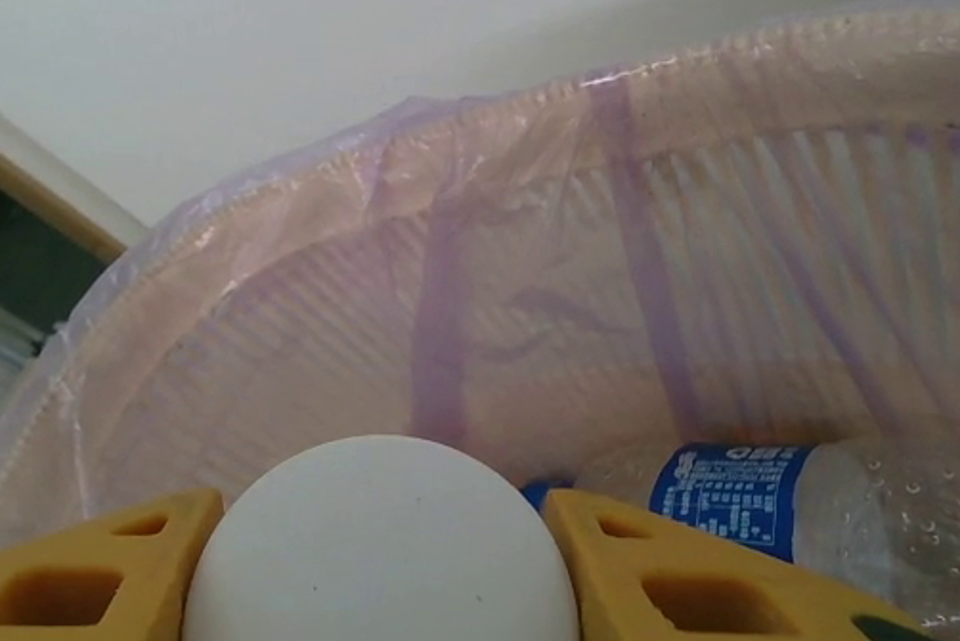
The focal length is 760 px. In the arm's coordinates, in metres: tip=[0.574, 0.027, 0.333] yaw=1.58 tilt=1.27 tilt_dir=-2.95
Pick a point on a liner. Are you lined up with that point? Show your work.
Liner: pixel (435, 278)
Where the gripper would land, going straight down: (387, 525)
Error right in the picture ≈ -0.020 m (as if seen from straight overhead; perspective puts the point's pixel right of the landing spot)
Error up in the picture ≈ 0.092 m
Picture right, in the arm's axes = (cos(yaw), sin(yaw)) = (cos(1.58), sin(1.58)) = (-0.009, 1.000)
Picture up, in the arm's axes = (-sin(yaw), cos(yaw)) = (-1.000, -0.009)
Move = error right × picture right + error up × picture up = -0.020 × (-0.009, 1.000) + 0.092 × (-1.000, -0.009) = (-0.092, -0.021) m
New position = tip + move = (0.574, 0.027) + (-0.092, -0.021) = (0.482, 0.006) m
Length of the move = √((-0.092)² + (-0.021)²) = 0.094 m
Lined up (within 0.02 m)? 0.094 ≥ 0.02, so no
